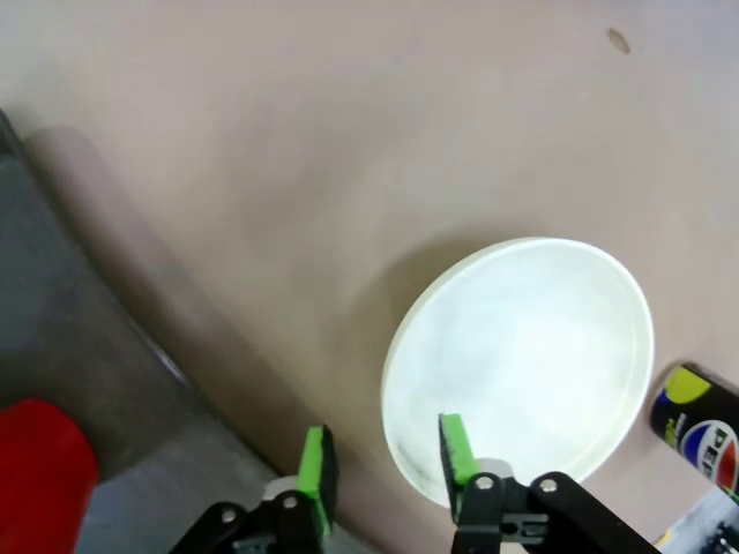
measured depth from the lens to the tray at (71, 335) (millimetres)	137
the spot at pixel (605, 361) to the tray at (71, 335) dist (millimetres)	229
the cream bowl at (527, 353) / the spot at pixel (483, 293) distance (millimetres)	35
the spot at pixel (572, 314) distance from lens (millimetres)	161
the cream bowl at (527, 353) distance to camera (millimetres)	161
